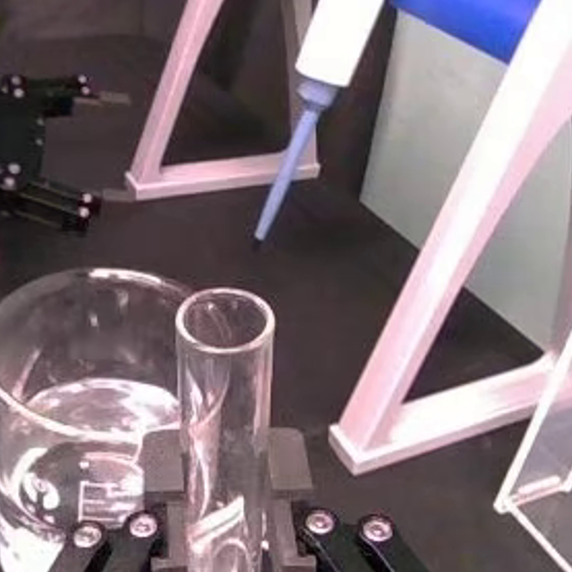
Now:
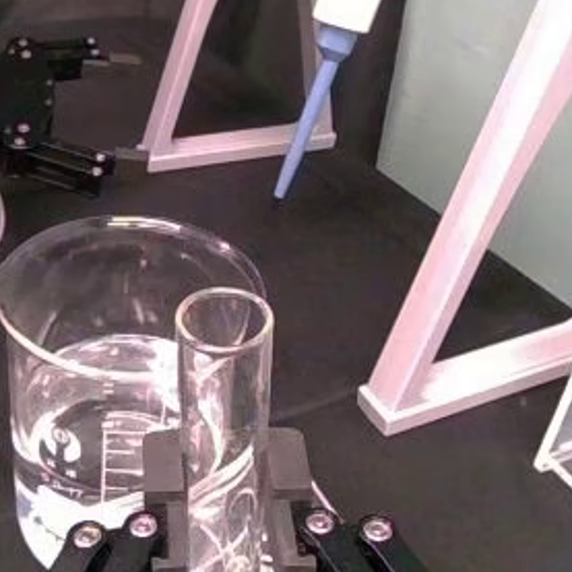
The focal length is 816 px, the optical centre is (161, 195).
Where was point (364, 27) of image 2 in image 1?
[344, 82]
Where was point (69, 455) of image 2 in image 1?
[47, 503]
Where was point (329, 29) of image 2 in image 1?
[310, 82]
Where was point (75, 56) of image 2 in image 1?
[66, 94]
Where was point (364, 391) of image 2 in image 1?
[335, 430]
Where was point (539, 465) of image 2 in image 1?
[499, 507]
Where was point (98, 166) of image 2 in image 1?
[85, 206]
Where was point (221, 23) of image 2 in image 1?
[213, 43]
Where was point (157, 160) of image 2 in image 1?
[146, 188]
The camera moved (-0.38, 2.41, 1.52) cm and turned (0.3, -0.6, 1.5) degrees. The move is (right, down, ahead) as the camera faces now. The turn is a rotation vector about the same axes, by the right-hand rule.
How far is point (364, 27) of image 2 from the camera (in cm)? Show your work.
Match in image 1: (344, 82)
Lens distortion: small
With the camera's turn undone = (344, 82) rotated by (-0.3, 0.6, -1.5) degrees = (350, 81)
Shift in y = 81 - 27 = 54 px
Pixels from centre = 81 - 195 = -114 px
Depth = (focal length × move down - pixels from centre × move ahead) / shift = (816 × 2.41 - (-114) × 1.52) / 54 = (1966.56 - (-173.28)) / 54 = 2139.84 / 54 = 39.6 cm
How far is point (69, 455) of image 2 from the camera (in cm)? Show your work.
Match in image 1: (47, 503)
Lens distortion: small
With the camera's turn undone = (47, 503) rotated by (-0.3, 0.6, -1.5) degrees = (64, 510)
Shift in y = 510 - 455 = 55 px
Pixels from centre = 510 - 195 = 315 px
Depth = (focal length × move down - pixels from centre × move ahead) / shift = (816 × 2.41 - 315 × 1.52) / 55 = (1966.56 - 478.8) / 55 = 1487.76 / 55 = 27.1 cm
